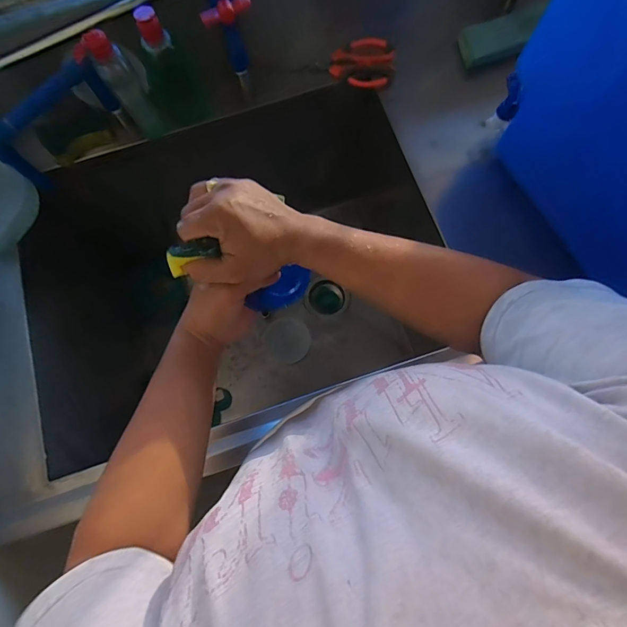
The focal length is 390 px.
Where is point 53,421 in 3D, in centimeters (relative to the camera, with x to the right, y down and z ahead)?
(-35.4, 14.7, 52.8)

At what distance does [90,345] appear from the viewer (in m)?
0.647

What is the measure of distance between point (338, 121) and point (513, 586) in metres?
0.743

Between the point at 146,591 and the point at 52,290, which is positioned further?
the point at 52,290

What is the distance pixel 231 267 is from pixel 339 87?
469mm

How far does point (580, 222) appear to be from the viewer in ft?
1.680

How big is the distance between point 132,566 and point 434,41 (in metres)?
0.779

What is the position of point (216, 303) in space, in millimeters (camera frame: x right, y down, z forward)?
(-90, -10, 357)

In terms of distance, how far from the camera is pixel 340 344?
2.878 feet

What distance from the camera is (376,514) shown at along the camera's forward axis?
0.659ft

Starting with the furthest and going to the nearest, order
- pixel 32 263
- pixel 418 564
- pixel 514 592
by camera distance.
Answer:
pixel 32 263 > pixel 418 564 > pixel 514 592

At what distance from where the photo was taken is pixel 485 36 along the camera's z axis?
2.014 ft

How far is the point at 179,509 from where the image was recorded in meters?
0.307

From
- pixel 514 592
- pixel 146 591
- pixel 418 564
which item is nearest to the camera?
pixel 514 592

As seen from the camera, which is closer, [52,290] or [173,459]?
[173,459]

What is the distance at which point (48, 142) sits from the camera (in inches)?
23.51

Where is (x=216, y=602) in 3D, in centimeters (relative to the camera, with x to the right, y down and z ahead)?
(-4.3, 12.8, 17.1)

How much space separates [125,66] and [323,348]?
0.617 meters

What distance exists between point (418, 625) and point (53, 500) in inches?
19.83

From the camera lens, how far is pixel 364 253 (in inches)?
13.53

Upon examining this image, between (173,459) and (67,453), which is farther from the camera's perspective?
(67,453)

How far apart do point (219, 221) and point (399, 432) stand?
21.9cm

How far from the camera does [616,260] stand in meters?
0.514
